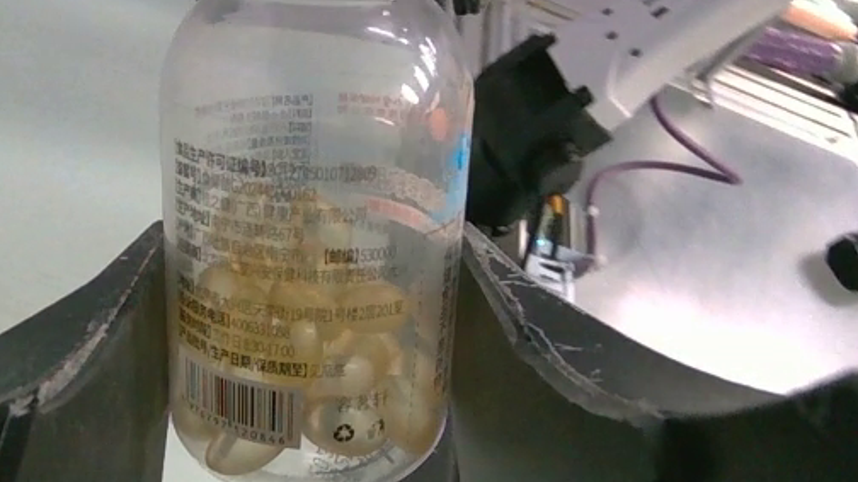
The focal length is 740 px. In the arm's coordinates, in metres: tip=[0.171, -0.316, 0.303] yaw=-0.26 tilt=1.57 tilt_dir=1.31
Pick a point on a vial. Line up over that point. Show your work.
Vial: pixel (315, 106)
Going straight down, the gripper lands at: (320, 239)
Offset right in the picture ~ -0.016 m
Offset up in the picture ~ -0.014 m (measured parallel to the ground, though from here the point appears above the landing spot)
Picture right, in the arm's axes = (cos(yaw), sin(yaw)) = (cos(-0.26), sin(-0.26)) = (0.966, -0.257)
Picture up, in the arm's axes = (-sin(yaw), cos(yaw)) = (0.257, 0.966)
Move = offset right * picture right + offset up * picture up = -0.016 * (0.966, -0.257) + (-0.014) * (0.257, 0.966) = (-0.019, -0.009) m
New position = tip + move = (0.171, -0.316) + (-0.019, -0.009) = (0.152, -0.325) m
Length of the move = sqrt((-0.019)**2 + (-0.009)**2) = 0.021 m
Already lined up (within 0.02 m)? 0.021 >= 0.02, so no
